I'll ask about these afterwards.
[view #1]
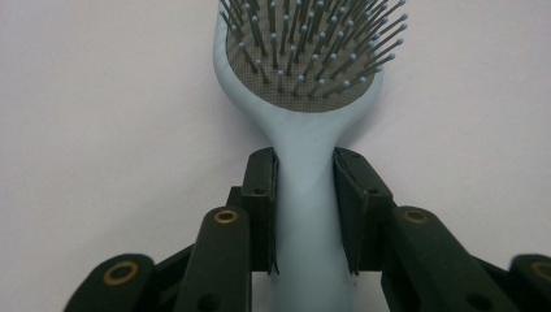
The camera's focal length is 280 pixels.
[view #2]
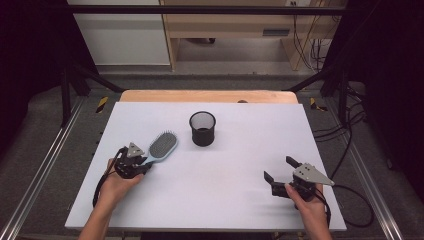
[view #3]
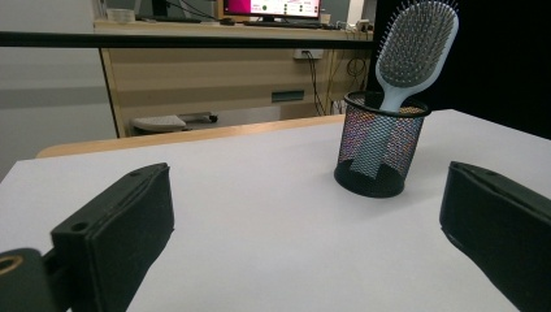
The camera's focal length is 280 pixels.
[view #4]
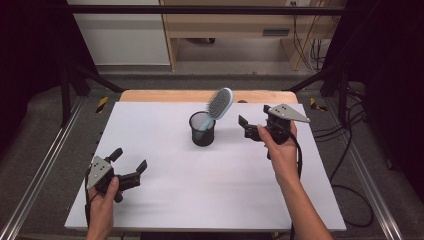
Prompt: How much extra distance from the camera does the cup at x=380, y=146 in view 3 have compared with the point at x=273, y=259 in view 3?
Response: The difference in camera distance, the cup at x=380, y=146 in view 3 minus the point at x=273, y=259 in view 3, is 6.1 cm.

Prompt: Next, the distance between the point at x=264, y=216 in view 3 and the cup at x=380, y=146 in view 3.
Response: The straight-line distance between the point at x=264, y=216 in view 3 and the cup at x=380, y=146 in view 3 is 13.5 cm.

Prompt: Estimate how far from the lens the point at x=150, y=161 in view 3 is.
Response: The scene depth at the point at x=150, y=161 in view 3 is 35.5 cm.

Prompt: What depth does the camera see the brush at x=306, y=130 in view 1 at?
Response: The depth of the brush at x=306, y=130 in view 1 is 9.3 cm.

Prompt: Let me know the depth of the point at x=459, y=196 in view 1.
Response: From where the picture was taken, the point at x=459, y=196 in view 1 is about 10.8 cm away.

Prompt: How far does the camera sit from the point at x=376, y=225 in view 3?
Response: The point at x=376, y=225 in view 3 lies at roughly 26.7 cm from the camera.

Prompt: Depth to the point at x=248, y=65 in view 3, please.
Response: The point at x=248, y=65 in view 3 appears at a camera distance of 145.8 cm.

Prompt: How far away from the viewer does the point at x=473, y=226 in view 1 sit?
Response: The depth of the point at x=473, y=226 in view 1 is 10.3 cm.

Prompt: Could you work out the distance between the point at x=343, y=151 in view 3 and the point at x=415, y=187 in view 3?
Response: The point at x=415, y=187 in view 3 lies at a distance from the point at x=343, y=151 in view 3 of about 9.8 cm.

